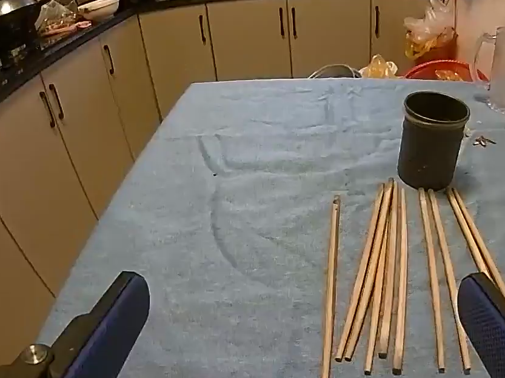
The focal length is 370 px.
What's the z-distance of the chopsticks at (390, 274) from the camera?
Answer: Looks like 33.8 centimetres.
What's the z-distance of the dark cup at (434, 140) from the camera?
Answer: Looks like 40.4 centimetres.
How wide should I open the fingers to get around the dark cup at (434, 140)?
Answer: Maybe 7.1 centimetres.
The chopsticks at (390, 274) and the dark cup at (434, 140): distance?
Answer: Roughly 16.3 centimetres in a straight line.
